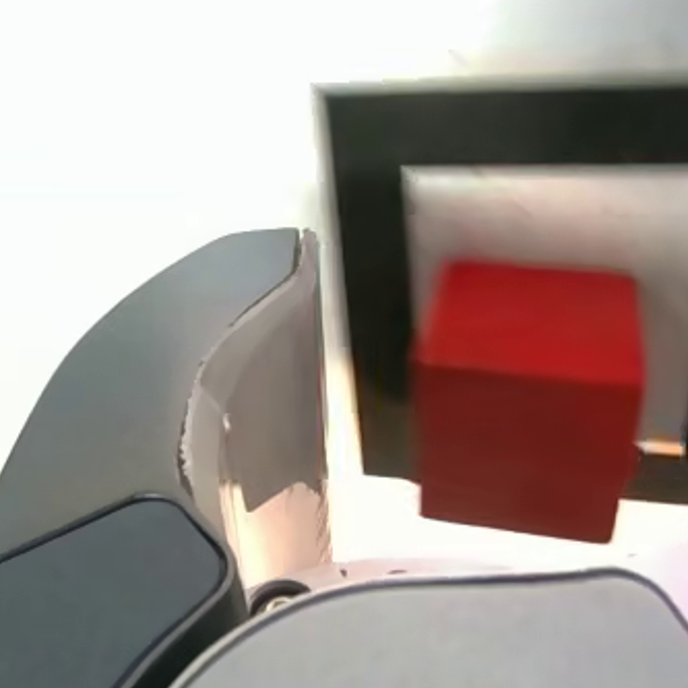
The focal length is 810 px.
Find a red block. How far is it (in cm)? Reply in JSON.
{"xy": [529, 354], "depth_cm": 15.0}
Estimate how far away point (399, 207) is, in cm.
17.4
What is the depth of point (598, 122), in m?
0.153
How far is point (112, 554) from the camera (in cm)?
7.0
